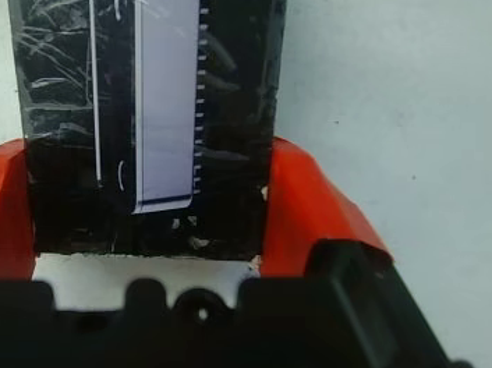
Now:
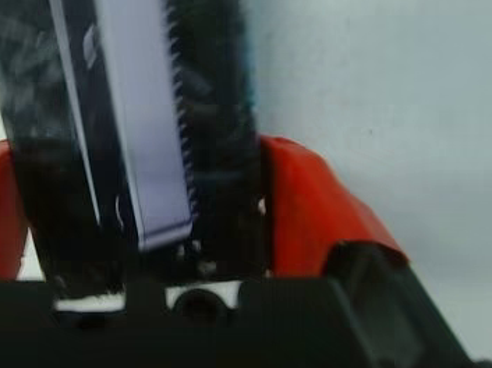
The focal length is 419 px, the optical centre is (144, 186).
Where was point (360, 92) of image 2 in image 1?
[307, 102]
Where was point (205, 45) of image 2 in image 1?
moved
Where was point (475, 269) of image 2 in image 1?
[426, 263]
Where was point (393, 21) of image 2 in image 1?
[328, 55]
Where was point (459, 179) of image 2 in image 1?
[396, 177]
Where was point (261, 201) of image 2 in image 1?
moved
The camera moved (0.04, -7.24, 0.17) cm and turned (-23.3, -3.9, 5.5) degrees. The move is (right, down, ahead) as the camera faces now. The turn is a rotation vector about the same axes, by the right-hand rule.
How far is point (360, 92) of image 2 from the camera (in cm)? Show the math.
In image 1: (307, 102)
Lens distortion: small
With the camera's turn undone = (307, 102) rotated by (23.3, 3.9, -5.5) degrees = (358, -133)
Parallax in y = -133 - 92 = -225 px
Pixels from centre = -133 - 186 = -319 px
Depth = (focal length * move down - pixels from centre * move ahead) / parallax = (419 * (-7.24) - (-319) * 0.17) / (-225) = (-3033.56 - (-54.23)) / (-225) = -2979.33 / (-225) = 13.2 cm
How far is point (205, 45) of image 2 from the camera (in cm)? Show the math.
In image 1: it moved, so can't triangulate
Depth: about 10.1 cm
